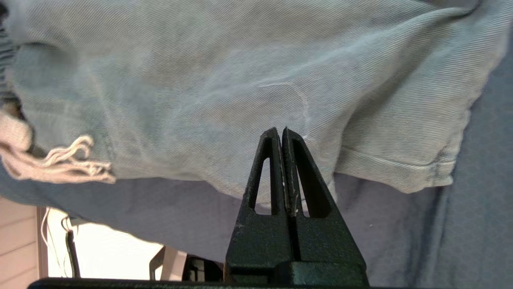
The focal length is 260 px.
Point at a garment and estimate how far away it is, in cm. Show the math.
Location: (168, 77)
Opposite edges: (19, 98), (475, 98)
Size in pixels = 475 - 19 = 456 px
Real size ~ 40.7 cm
Depth = focal length * real size / size in pixels = 260 * 40.7 / 456 = 23.2 cm
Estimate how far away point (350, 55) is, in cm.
18.0
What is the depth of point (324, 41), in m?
0.200
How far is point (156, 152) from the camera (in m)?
0.219
